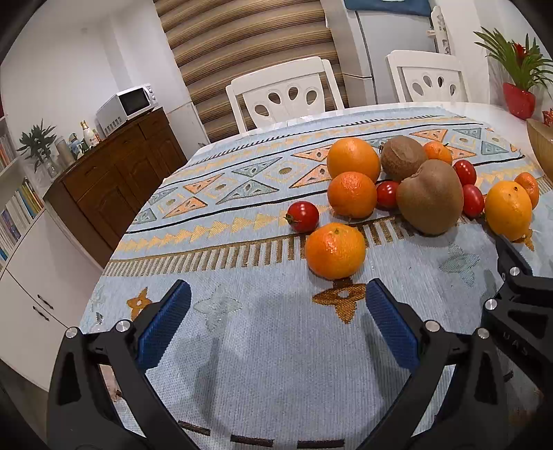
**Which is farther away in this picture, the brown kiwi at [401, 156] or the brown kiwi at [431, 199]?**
the brown kiwi at [401, 156]

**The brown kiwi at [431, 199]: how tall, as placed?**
54 millimetres

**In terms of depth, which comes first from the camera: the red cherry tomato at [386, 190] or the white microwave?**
the red cherry tomato

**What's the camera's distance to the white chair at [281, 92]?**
620 millimetres

